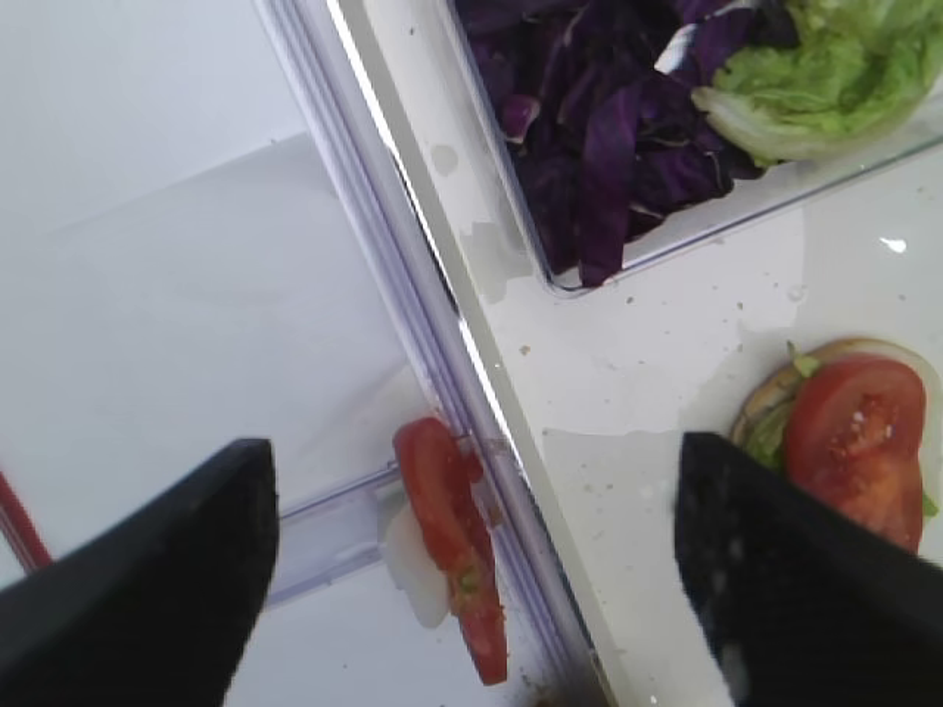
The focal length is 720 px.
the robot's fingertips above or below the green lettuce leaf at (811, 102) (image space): below
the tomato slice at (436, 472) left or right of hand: left
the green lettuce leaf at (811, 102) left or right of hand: right
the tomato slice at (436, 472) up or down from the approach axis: down
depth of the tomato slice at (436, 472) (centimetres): 23
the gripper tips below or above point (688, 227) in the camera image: below
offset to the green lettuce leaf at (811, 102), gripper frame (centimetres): right: 12, up: 5, forward: 16
